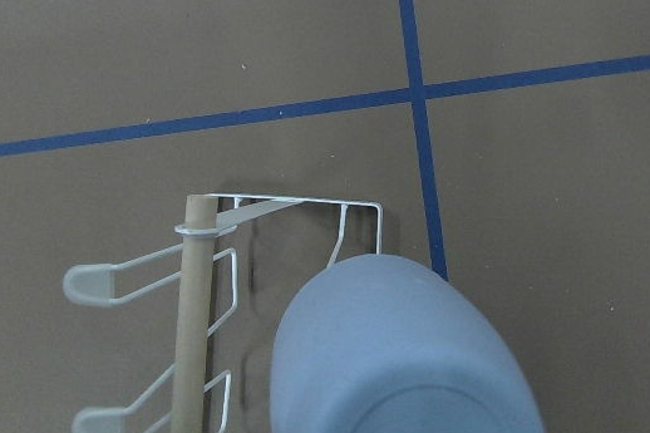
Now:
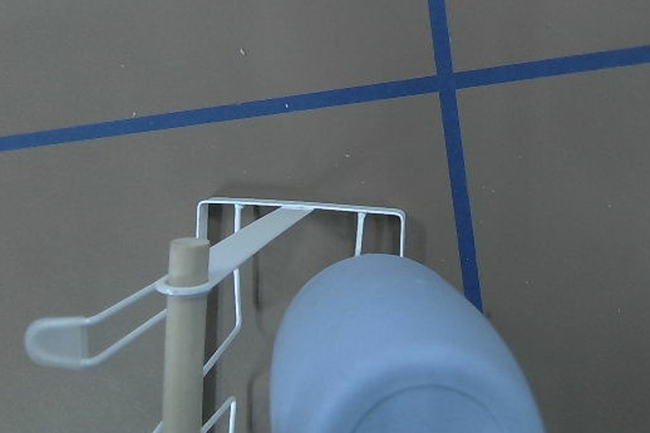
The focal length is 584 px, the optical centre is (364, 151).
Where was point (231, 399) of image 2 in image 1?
[227, 372]
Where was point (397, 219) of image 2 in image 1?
[374, 210]
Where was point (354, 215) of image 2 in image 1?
[337, 207]
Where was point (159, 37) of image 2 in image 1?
[172, 53]
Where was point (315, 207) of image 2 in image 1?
[304, 200]
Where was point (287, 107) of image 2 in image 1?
[281, 114]
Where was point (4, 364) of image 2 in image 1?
[19, 346]
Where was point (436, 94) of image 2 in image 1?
[408, 104]
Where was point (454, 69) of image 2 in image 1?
[424, 82]
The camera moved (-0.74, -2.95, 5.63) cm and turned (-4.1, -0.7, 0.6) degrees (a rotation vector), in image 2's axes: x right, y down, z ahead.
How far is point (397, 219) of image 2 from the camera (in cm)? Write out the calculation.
Match in image 1: (374, 210)
Lens distortion: small
With the camera's turn undone = (374, 210) rotated by (4.1, 0.7, -0.6) degrees = (381, 168)
Shift in y = 168 - 219 = -51 px
Pixels from centre = 168 - 151 = 17 px
Depth = (focal length × move down - pixels from centre × move ahead) / shift = (584 × (-2.95) - 17 × 5.63) / (-51) = (-1722.8 - 95.71) / (-51) = -1818.51 / (-51) = 35.7 cm
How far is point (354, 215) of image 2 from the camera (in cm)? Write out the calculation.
Match in image 1: (337, 207)
Lens distortion: small
With the camera's turn undone = (337, 207) rotated by (4.1, 0.7, -0.6) degrees = (345, 165)
Shift in y = 165 - 215 = -50 px
Pixels from centre = 165 - 151 = 14 px
Depth = (focal length × move down - pixels from centre × move ahead) / shift = (584 × (-2.95) - 14 × 5.63) / (-50) = (-1722.8 - 78.82) / (-50) = -1801.62 / (-50) = 36.0 cm
